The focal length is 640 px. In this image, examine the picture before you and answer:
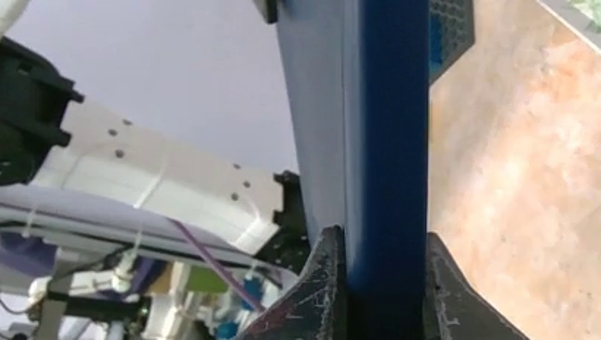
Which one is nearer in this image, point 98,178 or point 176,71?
point 98,178

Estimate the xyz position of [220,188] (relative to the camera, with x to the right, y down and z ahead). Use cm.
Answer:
(-6.6, 1.5, 56.8)

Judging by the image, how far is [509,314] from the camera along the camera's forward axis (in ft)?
1.526

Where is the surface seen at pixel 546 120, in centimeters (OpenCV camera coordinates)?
(19.4, -3.9, 47.6)

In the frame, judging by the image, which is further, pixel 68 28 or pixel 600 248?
pixel 68 28

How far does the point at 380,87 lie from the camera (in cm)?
9.1

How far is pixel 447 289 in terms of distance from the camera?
0.337ft

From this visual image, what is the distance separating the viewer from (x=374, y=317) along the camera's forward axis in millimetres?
93

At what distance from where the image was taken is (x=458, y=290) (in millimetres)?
102

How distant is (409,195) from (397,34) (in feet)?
0.080

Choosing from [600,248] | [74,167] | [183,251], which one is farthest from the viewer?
[183,251]

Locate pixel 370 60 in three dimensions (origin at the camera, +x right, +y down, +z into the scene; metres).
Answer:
(0.010, -0.016, 0.090)

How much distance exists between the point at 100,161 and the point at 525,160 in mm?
334

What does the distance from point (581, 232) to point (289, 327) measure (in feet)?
1.228

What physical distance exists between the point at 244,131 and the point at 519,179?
505 millimetres

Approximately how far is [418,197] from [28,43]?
81.8 cm

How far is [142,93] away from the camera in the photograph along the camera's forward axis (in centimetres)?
87.7

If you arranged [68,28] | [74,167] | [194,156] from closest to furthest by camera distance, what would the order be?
[74,167], [194,156], [68,28]

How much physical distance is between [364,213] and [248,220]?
485 millimetres

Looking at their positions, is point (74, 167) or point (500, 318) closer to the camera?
point (500, 318)

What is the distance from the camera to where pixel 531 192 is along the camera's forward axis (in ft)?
1.557

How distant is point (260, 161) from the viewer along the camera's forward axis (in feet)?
3.134

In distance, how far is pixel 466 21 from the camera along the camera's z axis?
634mm
